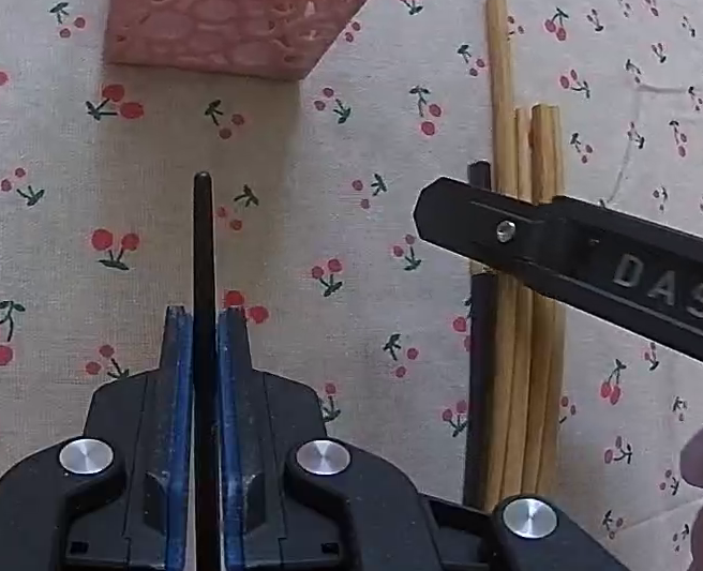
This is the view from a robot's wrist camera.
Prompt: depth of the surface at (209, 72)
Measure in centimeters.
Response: 20.1

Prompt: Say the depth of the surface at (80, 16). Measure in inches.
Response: 7.3

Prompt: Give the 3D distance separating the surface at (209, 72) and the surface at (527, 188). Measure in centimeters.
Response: 12.4

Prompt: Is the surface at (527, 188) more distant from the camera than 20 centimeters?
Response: Yes

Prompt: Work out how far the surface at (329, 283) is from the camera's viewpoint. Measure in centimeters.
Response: 20.9

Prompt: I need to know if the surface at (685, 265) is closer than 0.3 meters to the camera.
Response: Yes

